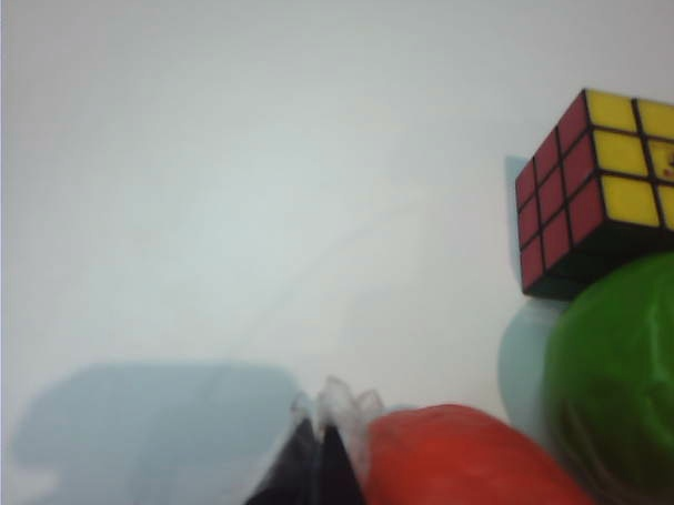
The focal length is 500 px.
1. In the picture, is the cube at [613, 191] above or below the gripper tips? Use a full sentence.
The cube at [613, 191] appears above the gripper tips in the picture.
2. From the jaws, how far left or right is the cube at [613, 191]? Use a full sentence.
To line the gripper up with the cube at [613, 191], it needs to move 8.5 centimetres to the right.
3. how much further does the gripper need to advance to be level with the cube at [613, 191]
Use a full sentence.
For the fingertips to be even with the cube at [613, 191], the arm must advance 8.0 centimetres.
